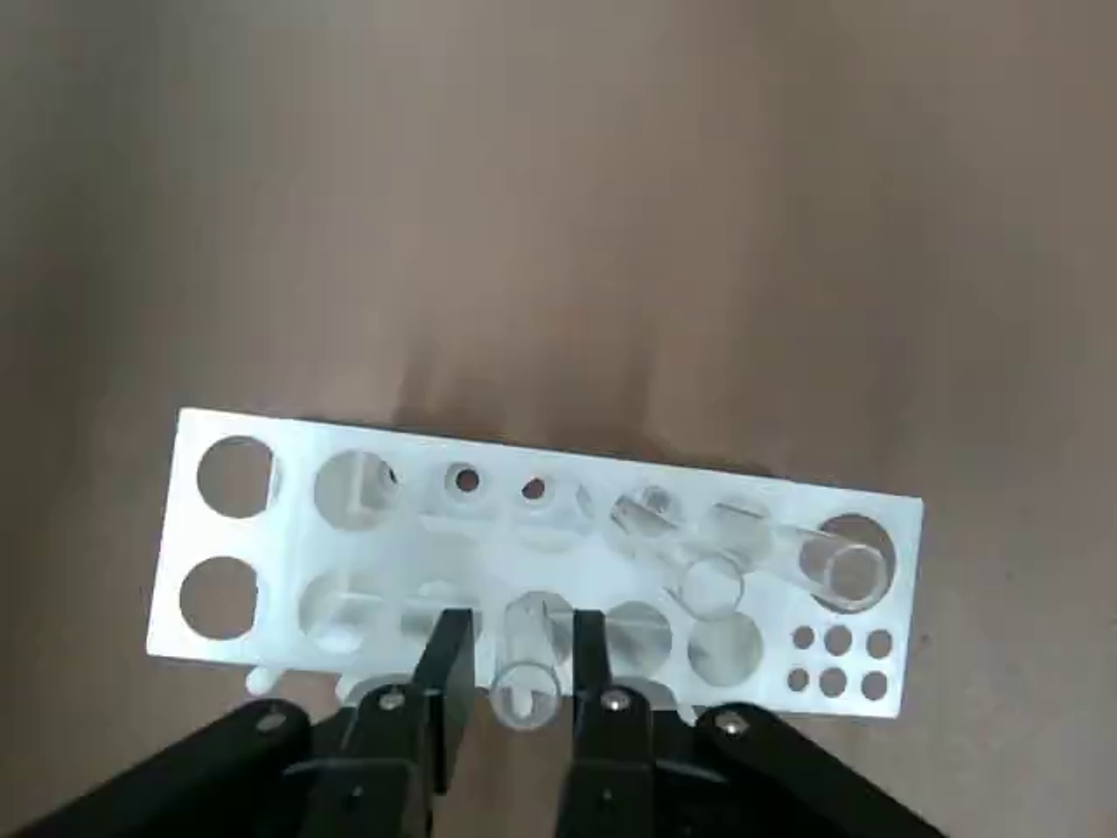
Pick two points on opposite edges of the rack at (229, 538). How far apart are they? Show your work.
Physical size ≈ 22.2 cm
Edge pixels: (161, 543), (908, 636)
Size in the image = √((908 − 161)² + (636 − 543)²) = 753 px
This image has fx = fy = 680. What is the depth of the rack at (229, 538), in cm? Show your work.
Distance = focal length × physical size ÷ size in the image = 680 × 22.2 ÷ 753 = 20.0 cm
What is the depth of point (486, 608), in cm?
19.5
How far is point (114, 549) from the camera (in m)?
0.270
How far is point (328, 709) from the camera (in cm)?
27.7
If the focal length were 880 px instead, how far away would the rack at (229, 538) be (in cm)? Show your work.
Distance = focal length × physical size ÷ size in the image = 880 × 22.2 ÷ 753 = 25.9 cm
